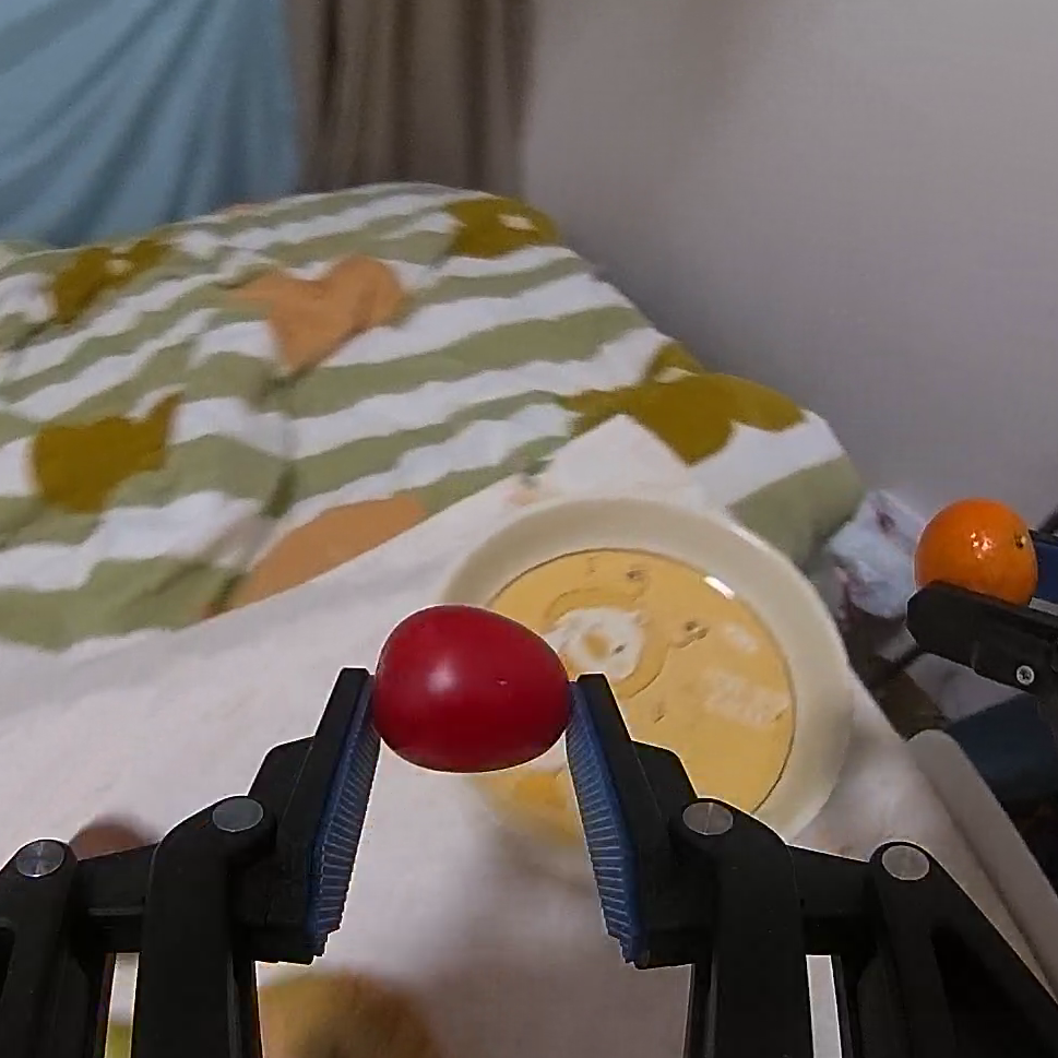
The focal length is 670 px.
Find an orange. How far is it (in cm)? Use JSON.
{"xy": [979, 547], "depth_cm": 13.3}
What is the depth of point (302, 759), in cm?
9.2
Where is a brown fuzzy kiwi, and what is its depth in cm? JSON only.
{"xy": [348, 1050], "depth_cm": 15.3}
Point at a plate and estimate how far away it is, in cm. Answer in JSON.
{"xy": [718, 651], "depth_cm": 31.3}
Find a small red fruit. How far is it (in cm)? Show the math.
Position in the image: (470, 690)
Edge pixels: (374, 682), (568, 696)
Span in the image = sqrt((568 - 374)^2 + (696 - 682)^2) = 195 px
Real span: about 3.3 cm
Depth = focal length * real span / span in the image = 670 * 3.3 / 195 = 11.3 cm
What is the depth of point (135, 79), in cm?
98.3
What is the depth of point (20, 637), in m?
0.481
